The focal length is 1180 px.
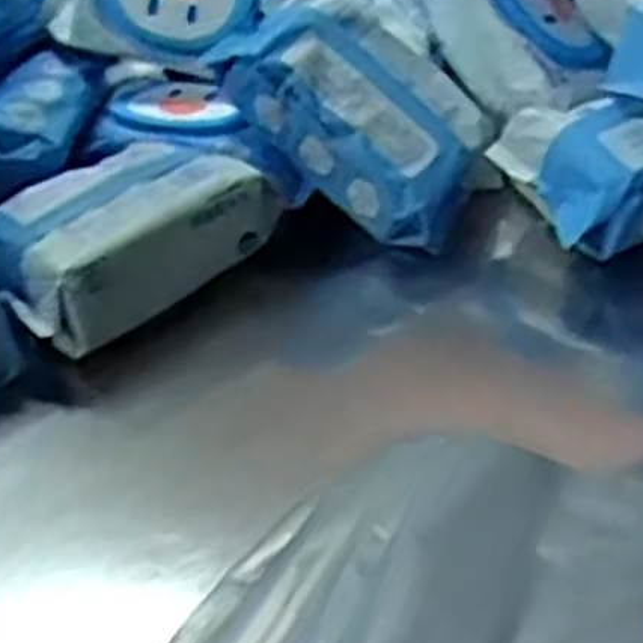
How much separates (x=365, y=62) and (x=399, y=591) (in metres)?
0.380

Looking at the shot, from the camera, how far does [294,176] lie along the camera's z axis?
794 mm

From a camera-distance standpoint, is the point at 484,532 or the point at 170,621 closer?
the point at 484,532

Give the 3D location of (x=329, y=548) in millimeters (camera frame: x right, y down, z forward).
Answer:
(4, 110, 573)

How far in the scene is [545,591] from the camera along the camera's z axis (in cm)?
54.2

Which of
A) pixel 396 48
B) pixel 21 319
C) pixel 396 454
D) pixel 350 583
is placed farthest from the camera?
pixel 396 48

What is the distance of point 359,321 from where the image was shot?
0.814m

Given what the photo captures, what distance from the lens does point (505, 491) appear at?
58.9 centimetres

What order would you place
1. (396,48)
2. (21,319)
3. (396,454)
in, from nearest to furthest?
1. (396,454)
2. (21,319)
3. (396,48)

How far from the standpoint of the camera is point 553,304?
2.620 feet

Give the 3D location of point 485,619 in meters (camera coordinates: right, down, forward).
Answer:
(0.074, 0.134, 0.527)

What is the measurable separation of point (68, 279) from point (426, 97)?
0.877 feet

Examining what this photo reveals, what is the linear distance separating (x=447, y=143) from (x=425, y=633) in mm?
377

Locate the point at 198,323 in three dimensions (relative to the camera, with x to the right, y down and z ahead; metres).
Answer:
(-0.080, 0.001, 0.774)

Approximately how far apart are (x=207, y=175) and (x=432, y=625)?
34.5cm

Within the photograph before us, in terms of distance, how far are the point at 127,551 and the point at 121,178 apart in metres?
0.233

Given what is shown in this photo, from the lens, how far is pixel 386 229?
2.566 feet

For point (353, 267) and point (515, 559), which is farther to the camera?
point (353, 267)

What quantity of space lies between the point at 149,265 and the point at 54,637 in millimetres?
234

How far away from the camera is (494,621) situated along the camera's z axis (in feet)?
1.726

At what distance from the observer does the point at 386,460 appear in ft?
2.008

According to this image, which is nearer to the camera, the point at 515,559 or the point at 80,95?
the point at 515,559

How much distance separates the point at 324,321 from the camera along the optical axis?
80.5 centimetres
